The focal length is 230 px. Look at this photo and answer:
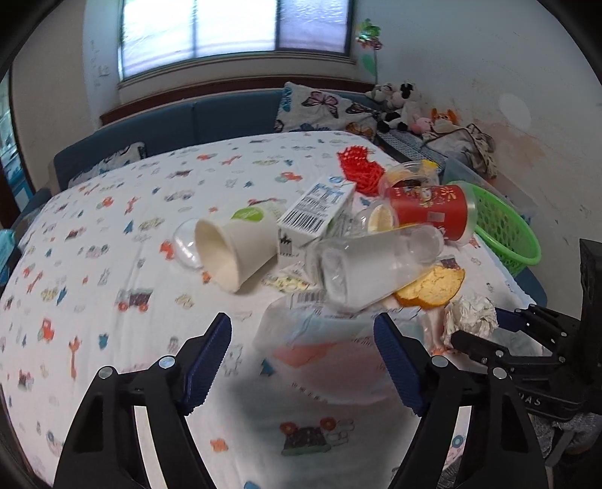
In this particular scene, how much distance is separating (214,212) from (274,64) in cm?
187.3

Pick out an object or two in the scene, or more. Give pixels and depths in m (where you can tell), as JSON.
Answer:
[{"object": "clear plastic wrapper", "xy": [324, 350]}, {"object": "white milk carton", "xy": [320, 207], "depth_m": 0.210}]

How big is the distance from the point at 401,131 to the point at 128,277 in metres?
1.433

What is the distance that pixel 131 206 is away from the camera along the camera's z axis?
12.64 inches

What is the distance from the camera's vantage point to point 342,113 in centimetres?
110.2

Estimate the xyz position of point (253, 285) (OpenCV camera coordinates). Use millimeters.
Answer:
(-47, 29, 227)

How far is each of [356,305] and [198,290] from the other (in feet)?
0.504

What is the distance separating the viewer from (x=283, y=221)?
0.634ft

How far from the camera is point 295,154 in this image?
1.508ft

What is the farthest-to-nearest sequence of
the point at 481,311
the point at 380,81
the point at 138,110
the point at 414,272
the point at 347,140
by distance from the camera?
1. the point at 380,81
2. the point at 138,110
3. the point at 347,140
4. the point at 414,272
5. the point at 481,311

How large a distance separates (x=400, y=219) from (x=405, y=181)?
0.197 feet

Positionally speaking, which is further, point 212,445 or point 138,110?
point 138,110

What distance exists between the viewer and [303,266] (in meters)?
0.216

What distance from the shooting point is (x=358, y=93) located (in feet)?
3.971

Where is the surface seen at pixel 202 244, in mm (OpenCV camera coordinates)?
(-94, -11, 209)

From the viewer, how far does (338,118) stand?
43.39 inches

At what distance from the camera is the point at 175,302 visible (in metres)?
0.205

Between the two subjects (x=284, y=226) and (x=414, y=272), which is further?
(x=414, y=272)
